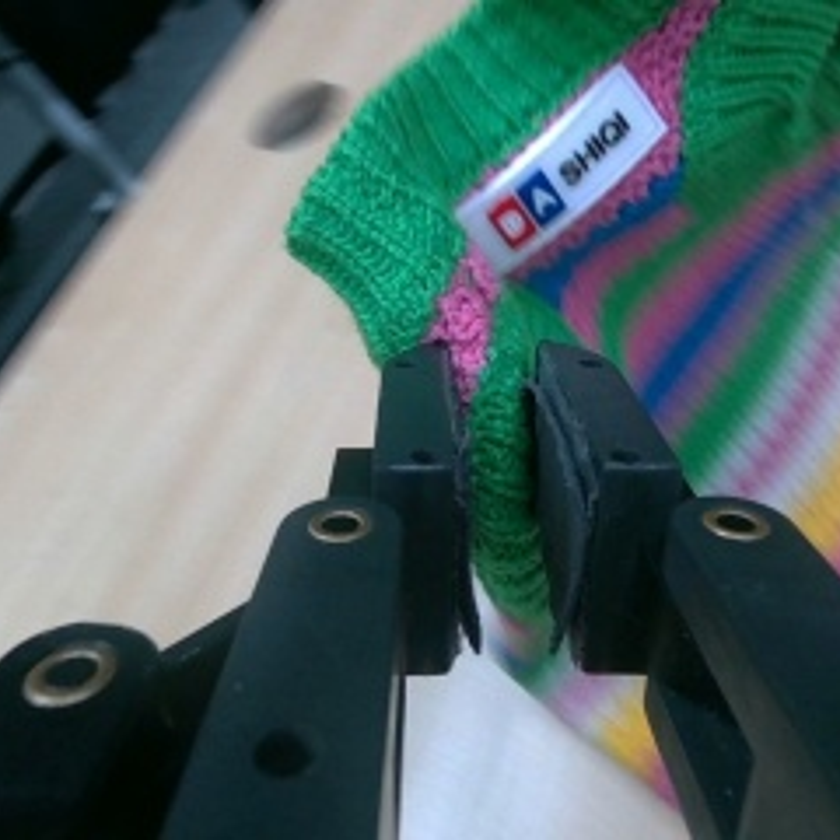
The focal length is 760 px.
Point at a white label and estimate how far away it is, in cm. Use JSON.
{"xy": [579, 159], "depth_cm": 12.4}
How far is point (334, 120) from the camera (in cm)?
34.8
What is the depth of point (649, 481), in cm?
7.6
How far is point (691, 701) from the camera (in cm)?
7.4
